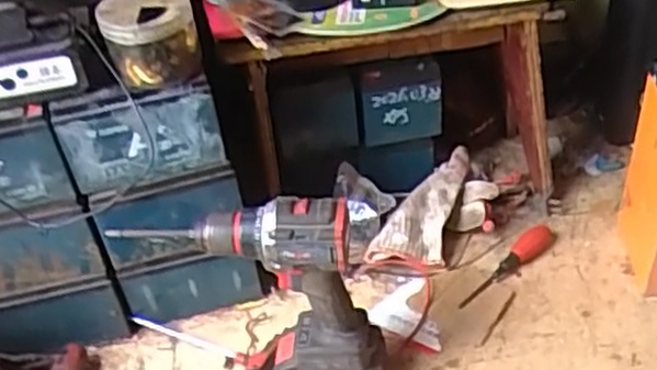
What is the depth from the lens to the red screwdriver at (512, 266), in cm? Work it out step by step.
Edge pixels: (457, 307), (551, 229)
True size across the view ≈ 14.8 cm
Size in pixels = √((551 − 457)² + (307 − 229)²) = 122 px
Focal length ≈ 790 px
Depth = focal length × true size ÷ size in pixels = 790 × 14.8 ÷ 122 = 95.8 cm
